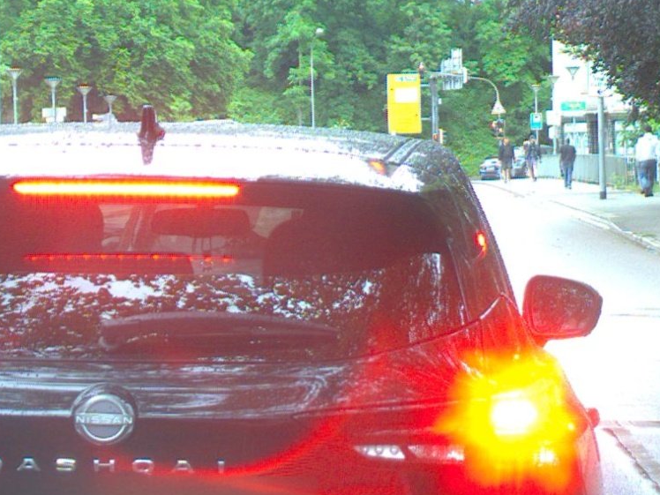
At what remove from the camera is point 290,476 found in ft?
16.6

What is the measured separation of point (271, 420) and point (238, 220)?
498mm

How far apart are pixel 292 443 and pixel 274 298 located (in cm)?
25

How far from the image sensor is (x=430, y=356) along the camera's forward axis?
5.23 m

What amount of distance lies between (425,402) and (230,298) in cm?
38

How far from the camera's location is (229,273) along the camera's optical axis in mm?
5206

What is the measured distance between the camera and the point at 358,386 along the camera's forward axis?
5.07 meters

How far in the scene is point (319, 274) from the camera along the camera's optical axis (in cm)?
520

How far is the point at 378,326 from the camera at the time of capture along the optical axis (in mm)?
5248

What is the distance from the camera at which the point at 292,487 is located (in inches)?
204

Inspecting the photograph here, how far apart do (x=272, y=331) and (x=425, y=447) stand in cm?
33

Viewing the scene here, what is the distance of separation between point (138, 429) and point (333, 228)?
479 mm

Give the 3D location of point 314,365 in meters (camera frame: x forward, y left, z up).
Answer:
(5.14, 0.03, -0.20)

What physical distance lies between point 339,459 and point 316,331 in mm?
223

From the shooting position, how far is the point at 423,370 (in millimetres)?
5237

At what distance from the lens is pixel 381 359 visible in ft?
16.9

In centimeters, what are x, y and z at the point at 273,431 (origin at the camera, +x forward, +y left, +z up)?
(513, 10, -31)

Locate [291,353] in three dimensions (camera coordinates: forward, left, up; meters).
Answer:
(5.16, 0.06, -0.18)
